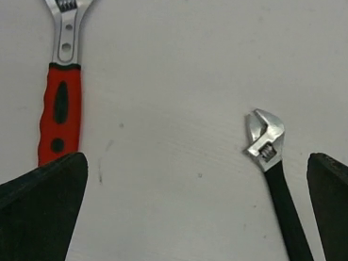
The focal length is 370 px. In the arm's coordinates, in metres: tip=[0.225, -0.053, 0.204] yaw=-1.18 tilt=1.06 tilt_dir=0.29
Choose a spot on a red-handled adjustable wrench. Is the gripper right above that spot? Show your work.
Red-handled adjustable wrench: pixel (60, 69)
Where the gripper would land: (169, 174)
Offset right in the picture: about -0.104 m
Offset up in the picture: about 0.098 m
Picture right, in the arm's axes = (cos(yaw), sin(yaw)) = (cos(-1.18), sin(-1.18)) = (0.381, -0.925)
Picture up, in the arm's axes = (-sin(yaw), cos(yaw)) = (0.925, 0.381)
Move = offset right * picture right + offset up * picture up = -0.104 * (0.381, -0.925) + 0.098 * (0.925, 0.381) = (0.051, 0.134) m
Target = tip + move = (0.225, -0.053) + (0.051, 0.134) = (0.276, 0.081) m
Length of the move = sqrt(0.051^2 + 0.134^2) = 0.143 m
Lined up (within 0.02 m)? 0.143 >= 0.02, so no
